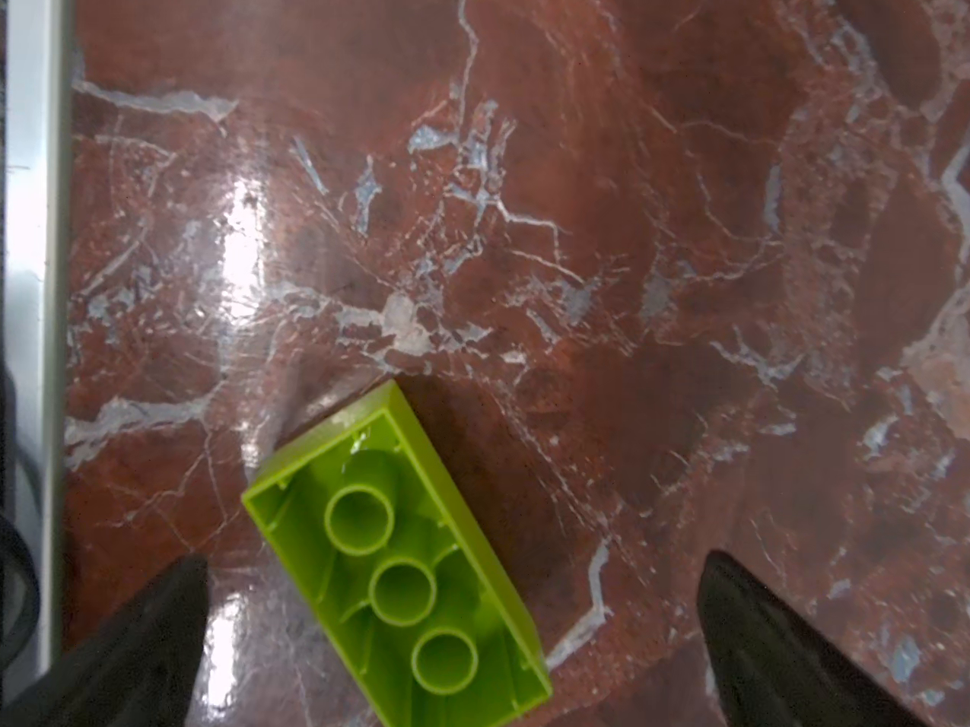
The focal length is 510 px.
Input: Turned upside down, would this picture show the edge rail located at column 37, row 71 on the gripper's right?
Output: Yes.
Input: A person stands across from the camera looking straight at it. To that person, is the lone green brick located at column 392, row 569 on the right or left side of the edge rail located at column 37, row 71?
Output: Left.
